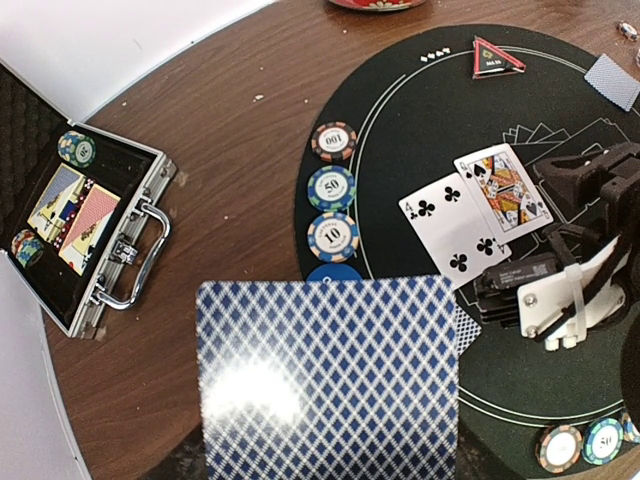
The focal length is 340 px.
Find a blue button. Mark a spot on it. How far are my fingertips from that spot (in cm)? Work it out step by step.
Where the fingertips would meet: at (332, 423), depth ≈ 9.3 cm
Blue button: at (330, 272), depth ≈ 26.0 cm
Ahead = object depth − fingertip depth = 26.0 − 9.3 = 16.7 cm
Right of the fingertips ≈ 0.1 cm
Down from the fingertips ≈ -3.5 cm
Straight-line distance = √(ahead² + right² + down²) = √(16.7² + 0.1² + (-3.5)²) = 17.1 cm
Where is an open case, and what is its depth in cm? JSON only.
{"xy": [90, 229], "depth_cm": 29.0}
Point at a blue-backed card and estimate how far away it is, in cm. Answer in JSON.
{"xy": [330, 376], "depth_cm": 7.1}
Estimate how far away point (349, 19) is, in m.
0.358
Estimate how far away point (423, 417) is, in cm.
6.8
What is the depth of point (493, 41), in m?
0.314
